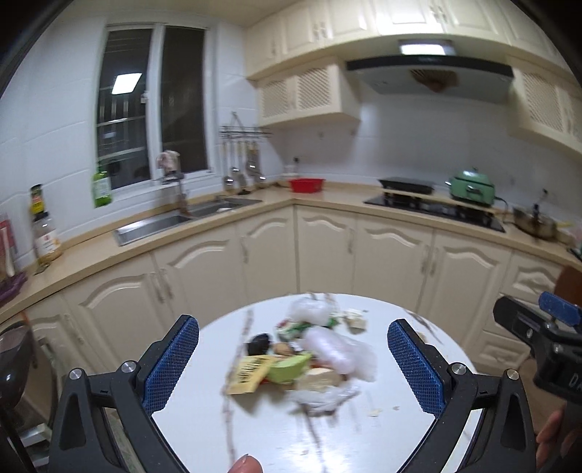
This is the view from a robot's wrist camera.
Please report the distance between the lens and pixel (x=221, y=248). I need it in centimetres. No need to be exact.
Approx. 108 centimetres
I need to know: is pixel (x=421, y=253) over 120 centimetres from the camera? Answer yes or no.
No
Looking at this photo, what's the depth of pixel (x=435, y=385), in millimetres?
Approx. 63 millimetres
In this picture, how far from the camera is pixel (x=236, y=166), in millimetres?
Approx. 1671 millimetres
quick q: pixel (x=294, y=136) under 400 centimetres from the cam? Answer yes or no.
Yes
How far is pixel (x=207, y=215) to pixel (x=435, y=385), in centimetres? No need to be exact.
Approx. 113 centimetres
